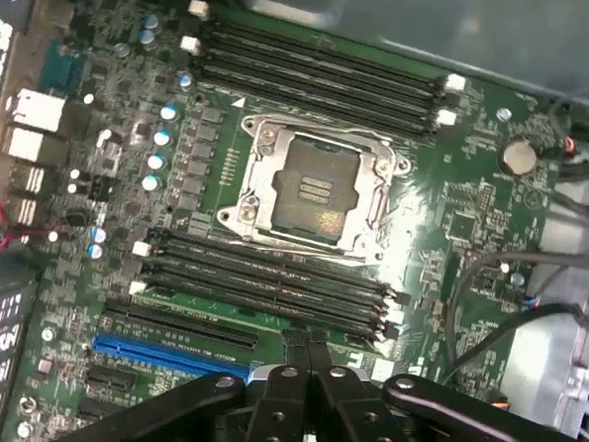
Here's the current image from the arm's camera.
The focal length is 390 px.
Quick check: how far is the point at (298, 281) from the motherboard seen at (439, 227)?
about 91 millimeters

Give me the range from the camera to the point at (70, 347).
about 226 millimeters

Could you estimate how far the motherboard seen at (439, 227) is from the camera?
about 236 millimeters

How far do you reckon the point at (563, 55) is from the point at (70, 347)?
about 310 millimeters

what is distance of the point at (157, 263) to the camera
about 223 millimeters

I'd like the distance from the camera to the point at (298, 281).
about 230 millimeters

